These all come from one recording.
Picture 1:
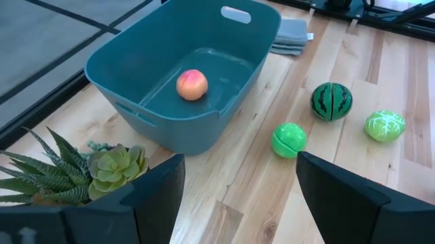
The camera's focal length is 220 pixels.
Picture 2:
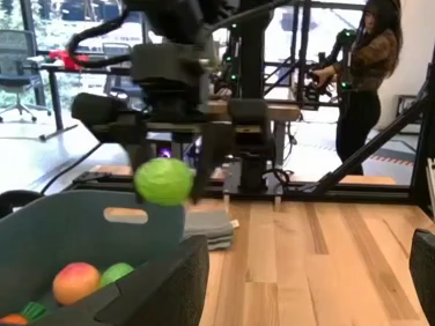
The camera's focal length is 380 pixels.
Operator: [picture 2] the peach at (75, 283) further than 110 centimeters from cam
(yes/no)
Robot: no
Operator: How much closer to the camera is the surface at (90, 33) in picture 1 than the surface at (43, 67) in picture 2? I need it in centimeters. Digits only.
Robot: 193.1
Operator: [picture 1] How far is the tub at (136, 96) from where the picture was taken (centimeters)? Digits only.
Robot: 37.1
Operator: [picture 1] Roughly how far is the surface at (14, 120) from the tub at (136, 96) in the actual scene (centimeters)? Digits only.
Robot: 18.7
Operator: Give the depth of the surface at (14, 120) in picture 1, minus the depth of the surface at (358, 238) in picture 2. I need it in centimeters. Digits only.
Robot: -29.5
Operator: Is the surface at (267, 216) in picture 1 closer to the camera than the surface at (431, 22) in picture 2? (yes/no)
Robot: yes
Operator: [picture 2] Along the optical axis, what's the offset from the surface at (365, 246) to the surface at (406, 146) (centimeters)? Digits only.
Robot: 282.9
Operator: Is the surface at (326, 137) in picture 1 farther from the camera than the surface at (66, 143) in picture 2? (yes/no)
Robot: no
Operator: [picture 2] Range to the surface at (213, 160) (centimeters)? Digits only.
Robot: 36.5
